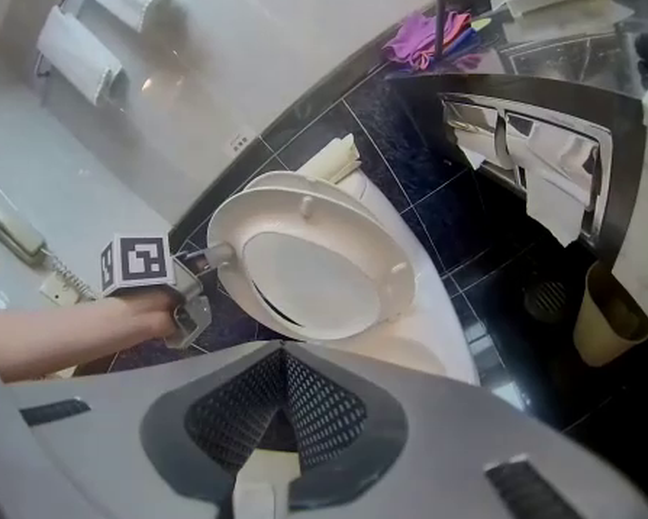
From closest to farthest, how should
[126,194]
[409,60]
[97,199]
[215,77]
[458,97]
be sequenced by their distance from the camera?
[458,97], [409,60], [215,77], [97,199], [126,194]

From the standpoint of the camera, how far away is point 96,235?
406 mm

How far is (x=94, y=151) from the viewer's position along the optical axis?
16.93 inches

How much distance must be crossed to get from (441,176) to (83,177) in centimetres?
113.2

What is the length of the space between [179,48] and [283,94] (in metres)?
0.303

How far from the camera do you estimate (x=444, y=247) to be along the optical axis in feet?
2.746

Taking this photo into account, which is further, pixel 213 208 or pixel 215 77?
pixel 213 208

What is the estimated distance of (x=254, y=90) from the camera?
42.8 cm

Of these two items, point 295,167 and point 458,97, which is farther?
point 295,167

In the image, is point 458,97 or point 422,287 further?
point 422,287

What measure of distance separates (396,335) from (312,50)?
0.703 metres

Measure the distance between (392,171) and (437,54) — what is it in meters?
0.345

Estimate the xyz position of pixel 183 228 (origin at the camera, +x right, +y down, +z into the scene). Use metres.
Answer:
(-0.499, -0.103, 0.675)

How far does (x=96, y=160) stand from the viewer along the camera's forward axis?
44.8 cm

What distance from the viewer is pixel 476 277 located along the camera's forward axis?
0.843 meters

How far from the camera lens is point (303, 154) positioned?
558 mm

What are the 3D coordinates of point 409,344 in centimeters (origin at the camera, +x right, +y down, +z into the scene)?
(19.6, 19.3, 48.8)

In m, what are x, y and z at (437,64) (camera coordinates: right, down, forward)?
(0.218, -0.332, 0.289)

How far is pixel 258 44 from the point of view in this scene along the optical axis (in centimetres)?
35.5

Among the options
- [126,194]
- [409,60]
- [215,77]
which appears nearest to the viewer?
[409,60]

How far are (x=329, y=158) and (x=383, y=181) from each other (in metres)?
0.217

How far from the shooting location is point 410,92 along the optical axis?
1.321 feet

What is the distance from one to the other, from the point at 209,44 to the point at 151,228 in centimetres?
58.4
